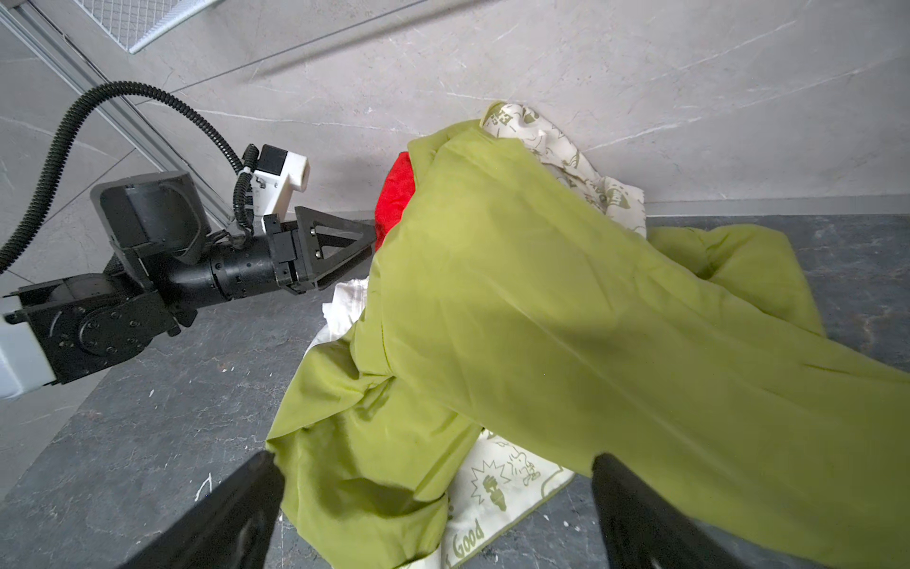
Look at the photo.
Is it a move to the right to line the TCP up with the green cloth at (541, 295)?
Yep.
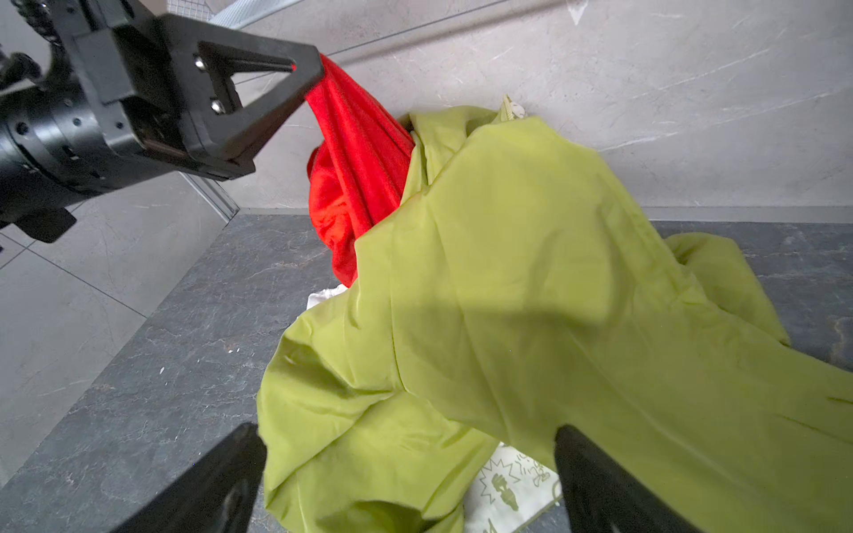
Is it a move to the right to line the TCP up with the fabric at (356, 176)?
Nope.
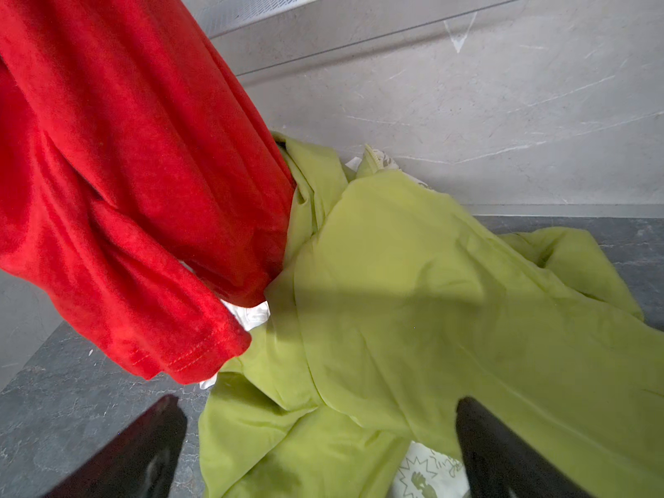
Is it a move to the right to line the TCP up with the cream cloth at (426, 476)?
Yep.
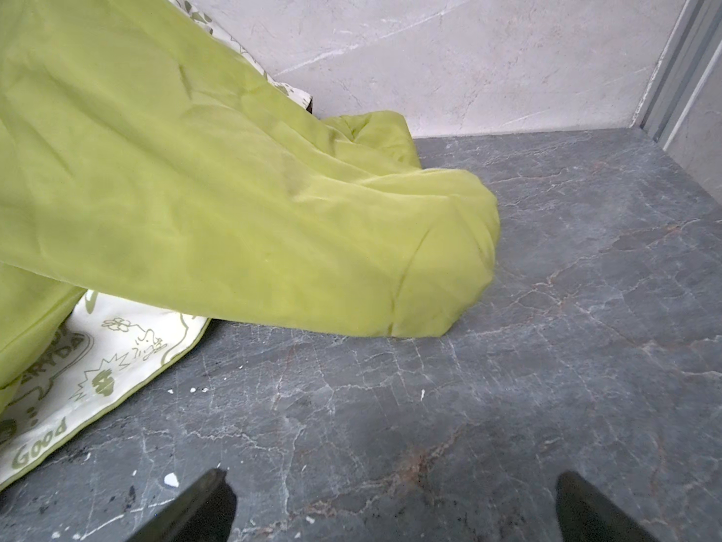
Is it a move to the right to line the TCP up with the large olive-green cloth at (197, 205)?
Nope.
